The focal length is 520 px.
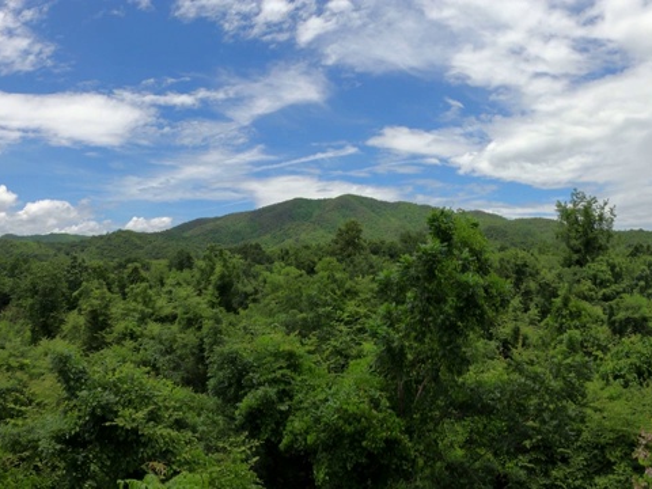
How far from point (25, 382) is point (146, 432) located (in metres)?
10.5

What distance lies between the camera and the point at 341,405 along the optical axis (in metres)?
12.0

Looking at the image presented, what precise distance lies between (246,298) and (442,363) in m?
31.7

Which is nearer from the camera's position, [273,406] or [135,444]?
[135,444]

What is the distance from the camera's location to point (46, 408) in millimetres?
14750

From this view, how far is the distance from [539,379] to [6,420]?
49.3 ft

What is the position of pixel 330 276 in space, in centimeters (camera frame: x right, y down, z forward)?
(32, 220, 3541)

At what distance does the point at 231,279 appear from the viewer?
40.3 metres

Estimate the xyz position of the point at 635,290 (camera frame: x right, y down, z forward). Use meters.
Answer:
(25.89, 3.83, 43.53)

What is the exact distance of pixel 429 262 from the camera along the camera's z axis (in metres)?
10.9

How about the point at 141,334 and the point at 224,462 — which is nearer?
the point at 224,462

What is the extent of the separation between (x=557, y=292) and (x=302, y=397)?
2862 cm

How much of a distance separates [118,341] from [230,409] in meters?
17.4

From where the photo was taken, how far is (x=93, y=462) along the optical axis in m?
10.5

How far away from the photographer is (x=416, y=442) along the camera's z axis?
1220 cm

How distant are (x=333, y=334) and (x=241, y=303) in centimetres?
1877

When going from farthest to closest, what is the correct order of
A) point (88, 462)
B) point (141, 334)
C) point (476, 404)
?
point (141, 334) → point (476, 404) → point (88, 462)

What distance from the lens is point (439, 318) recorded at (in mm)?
10940

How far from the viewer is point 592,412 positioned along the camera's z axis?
14022 millimetres

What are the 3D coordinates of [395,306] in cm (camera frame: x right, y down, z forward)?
(164, 145, 1210)

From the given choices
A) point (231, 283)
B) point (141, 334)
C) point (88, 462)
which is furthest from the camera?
point (231, 283)

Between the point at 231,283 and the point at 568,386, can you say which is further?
the point at 231,283

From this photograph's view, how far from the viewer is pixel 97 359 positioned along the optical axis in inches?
697
